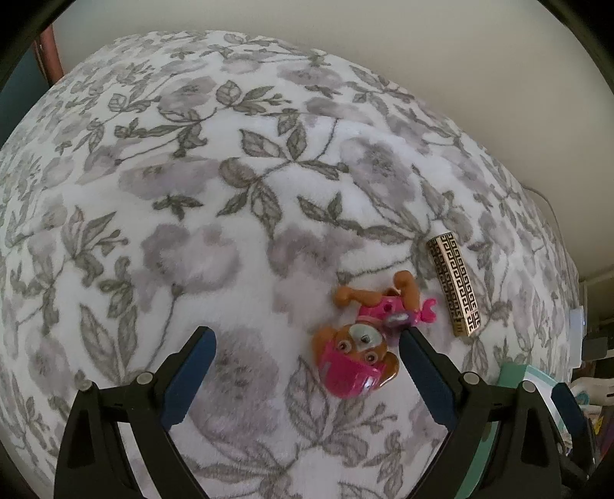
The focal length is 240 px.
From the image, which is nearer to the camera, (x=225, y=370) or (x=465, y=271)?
(x=225, y=370)

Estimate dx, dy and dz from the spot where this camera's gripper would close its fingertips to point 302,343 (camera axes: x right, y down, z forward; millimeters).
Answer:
(-2, 11, 1)

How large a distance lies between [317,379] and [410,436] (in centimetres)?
8.9

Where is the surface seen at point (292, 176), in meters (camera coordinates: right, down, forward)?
(-0.009, -0.060, 0.154)

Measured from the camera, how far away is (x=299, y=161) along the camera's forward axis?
0.17 metres

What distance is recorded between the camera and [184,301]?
0.407ft

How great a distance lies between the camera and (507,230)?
7.85 inches

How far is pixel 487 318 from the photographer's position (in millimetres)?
162

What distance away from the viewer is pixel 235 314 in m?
0.13

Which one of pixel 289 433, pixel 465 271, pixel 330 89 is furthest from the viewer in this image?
pixel 330 89

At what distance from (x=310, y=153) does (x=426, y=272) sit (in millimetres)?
127

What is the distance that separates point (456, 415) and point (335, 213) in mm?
136

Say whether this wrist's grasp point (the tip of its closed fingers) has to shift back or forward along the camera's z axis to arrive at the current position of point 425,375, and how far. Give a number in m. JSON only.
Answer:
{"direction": "back", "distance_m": 0.049}

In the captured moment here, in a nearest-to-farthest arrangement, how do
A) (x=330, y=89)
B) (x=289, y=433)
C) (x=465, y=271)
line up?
(x=289, y=433), (x=465, y=271), (x=330, y=89)

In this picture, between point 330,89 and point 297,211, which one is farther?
point 330,89

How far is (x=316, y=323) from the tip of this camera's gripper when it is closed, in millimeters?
9

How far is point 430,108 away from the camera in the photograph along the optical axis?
0.768 feet

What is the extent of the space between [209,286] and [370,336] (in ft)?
0.30

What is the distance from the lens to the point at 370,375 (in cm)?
10.0

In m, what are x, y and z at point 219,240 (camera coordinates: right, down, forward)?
(-0.053, -0.014, 0.138)

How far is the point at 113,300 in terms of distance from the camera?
11.3cm

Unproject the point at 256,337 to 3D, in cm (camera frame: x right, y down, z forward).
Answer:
(-2.8, 4.2, 12.7)

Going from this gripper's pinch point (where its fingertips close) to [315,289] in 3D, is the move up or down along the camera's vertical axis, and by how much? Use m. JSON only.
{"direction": "up", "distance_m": 0.019}

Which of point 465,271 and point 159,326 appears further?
point 465,271

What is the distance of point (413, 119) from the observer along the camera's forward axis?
8.44 inches

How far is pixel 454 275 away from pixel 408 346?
82mm

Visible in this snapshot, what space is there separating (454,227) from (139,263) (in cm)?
24.3
